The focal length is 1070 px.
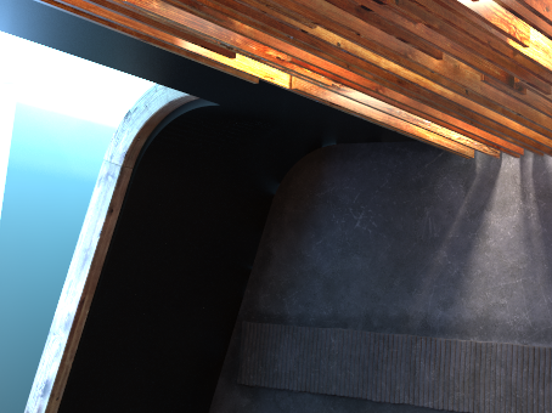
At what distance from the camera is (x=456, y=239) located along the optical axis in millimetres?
7248

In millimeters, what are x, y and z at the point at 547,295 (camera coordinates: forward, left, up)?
(6842, -1709, -551)

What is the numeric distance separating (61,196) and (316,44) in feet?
13.0

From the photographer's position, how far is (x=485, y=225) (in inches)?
281

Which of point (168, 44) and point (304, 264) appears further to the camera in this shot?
point (304, 264)

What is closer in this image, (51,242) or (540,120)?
(540,120)

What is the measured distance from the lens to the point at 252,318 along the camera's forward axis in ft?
26.7

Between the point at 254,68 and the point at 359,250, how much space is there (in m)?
2.75

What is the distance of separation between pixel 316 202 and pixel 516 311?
5.65ft

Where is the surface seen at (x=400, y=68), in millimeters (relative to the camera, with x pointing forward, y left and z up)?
(4971, -586, 647)

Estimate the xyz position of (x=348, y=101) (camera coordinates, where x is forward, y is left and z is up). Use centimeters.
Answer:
(577, -39, 57)

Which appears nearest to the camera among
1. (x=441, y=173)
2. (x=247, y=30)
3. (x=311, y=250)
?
(x=247, y=30)

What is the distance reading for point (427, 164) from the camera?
24.4ft

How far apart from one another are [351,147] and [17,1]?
144 inches

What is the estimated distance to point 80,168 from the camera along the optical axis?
817cm

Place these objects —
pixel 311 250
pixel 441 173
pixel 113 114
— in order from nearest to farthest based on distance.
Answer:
1. pixel 441 173
2. pixel 311 250
3. pixel 113 114

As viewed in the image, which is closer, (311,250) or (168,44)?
(168,44)

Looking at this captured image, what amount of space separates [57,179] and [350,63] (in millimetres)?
3807

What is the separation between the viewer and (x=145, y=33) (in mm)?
4546

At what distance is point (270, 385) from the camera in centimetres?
793

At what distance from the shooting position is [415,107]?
5657 mm

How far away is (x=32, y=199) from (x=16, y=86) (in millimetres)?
826

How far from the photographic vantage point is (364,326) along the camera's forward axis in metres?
7.58
